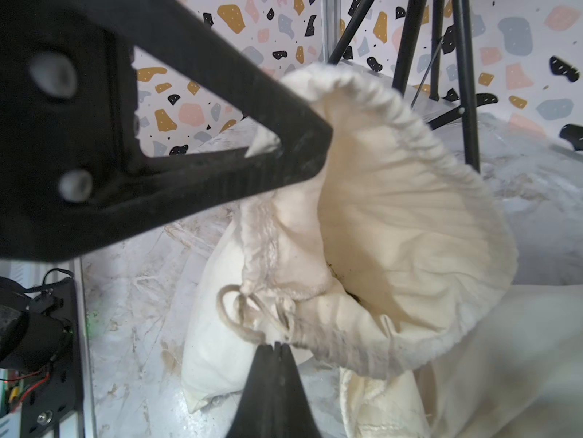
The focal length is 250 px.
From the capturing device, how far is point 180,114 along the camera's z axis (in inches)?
21.77

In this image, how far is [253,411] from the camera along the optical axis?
0.062 m

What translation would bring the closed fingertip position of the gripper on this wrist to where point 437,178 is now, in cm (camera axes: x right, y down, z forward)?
(6.2, -6.5, 0.3)

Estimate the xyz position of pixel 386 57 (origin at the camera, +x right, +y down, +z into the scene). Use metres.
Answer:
(0.217, -0.350, 0.586)

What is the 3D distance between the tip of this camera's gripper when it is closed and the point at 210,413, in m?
0.243

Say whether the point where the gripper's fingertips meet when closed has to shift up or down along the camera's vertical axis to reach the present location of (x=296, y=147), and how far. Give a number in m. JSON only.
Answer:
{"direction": "up", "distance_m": 0.068}

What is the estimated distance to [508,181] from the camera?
0.376 meters

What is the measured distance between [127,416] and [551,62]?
0.722 metres

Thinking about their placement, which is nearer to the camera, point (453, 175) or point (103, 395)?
point (453, 175)

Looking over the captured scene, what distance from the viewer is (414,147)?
89mm

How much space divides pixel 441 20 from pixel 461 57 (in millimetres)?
144

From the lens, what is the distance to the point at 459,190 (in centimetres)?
10.0

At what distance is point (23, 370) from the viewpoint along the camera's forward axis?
0.289m

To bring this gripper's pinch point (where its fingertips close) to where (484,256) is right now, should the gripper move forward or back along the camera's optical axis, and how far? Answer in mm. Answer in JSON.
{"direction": "forward", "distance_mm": 19}

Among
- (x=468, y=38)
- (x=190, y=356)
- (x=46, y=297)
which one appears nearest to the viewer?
(x=190, y=356)

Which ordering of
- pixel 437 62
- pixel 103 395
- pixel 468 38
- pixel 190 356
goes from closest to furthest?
pixel 190 356, pixel 468 38, pixel 103 395, pixel 437 62

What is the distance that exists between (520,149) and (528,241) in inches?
6.37

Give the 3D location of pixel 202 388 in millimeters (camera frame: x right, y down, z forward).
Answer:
(-81, 142, 216)

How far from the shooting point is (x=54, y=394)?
0.946 feet

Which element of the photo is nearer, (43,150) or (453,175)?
(43,150)

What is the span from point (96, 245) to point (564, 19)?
568 millimetres

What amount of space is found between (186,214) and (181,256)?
0.359 metres

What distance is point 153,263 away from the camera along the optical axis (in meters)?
0.386

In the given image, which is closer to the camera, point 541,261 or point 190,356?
point 190,356

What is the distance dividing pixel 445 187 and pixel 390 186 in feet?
0.065

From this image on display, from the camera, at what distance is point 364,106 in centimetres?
7.8

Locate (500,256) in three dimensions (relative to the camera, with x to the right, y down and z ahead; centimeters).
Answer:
(8.8, 1.5, 11.1)
